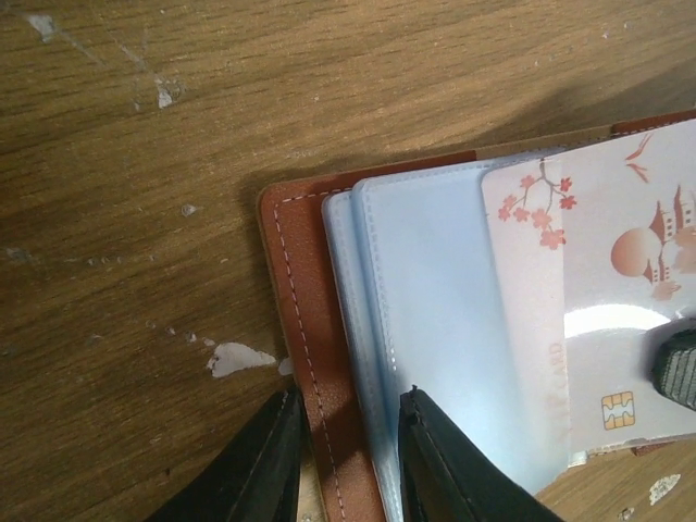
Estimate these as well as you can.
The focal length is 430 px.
Operator: How far does the surface at column 298, row 140 lie from the point of view of this shot? I need it in cm. Reply in plain English.
Robot: The surface at column 298, row 140 is at a depth of 9.2 cm.
Operator: Out of the surface at column 437, row 454 and the surface at column 562, row 333, which one is the farther away? Reply in plain English.
Robot: Comparing how far the surface at column 437, row 454 and the surface at column 562, row 333 are from the camera, the farther is the surface at column 562, row 333.
Operator: What's the z-distance of the surface at column 25, row 122 from the camera? I need it in cm. Reply in plain English.
Robot: In camera coordinates, the surface at column 25, row 122 has a depth of 7.3 cm.
Operator: Let me know the depth of the surface at column 560, row 309. I need it in cm. Reply in plain English.
Robot: The estimated depth of the surface at column 560, row 309 from the camera is 11.0 cm.
Operator: The surface at column 349, row 74 — depth? I need it in cm. Reply in plain English.
Robot: Looking through the camera, the surface at column 349, row 74 is about 9.5 cm away.
Operator: Looking at this photo, what's the depth of the surface at column 318, row 57? I need it in cm. Reply in plain English.
Robot: The image puts the surface at column 318, row 57 at a depth of 9.2 cm.
